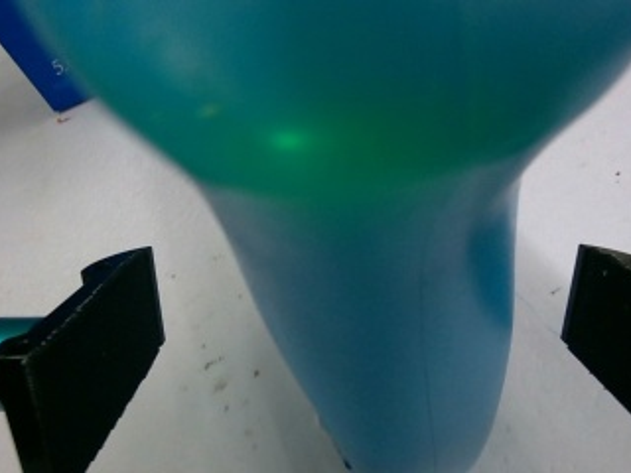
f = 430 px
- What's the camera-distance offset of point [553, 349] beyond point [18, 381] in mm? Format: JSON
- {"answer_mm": 92}
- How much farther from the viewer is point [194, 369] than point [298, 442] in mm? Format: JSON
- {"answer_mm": 24}
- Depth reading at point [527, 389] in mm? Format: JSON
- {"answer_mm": 144}
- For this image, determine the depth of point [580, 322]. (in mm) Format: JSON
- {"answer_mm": 90}
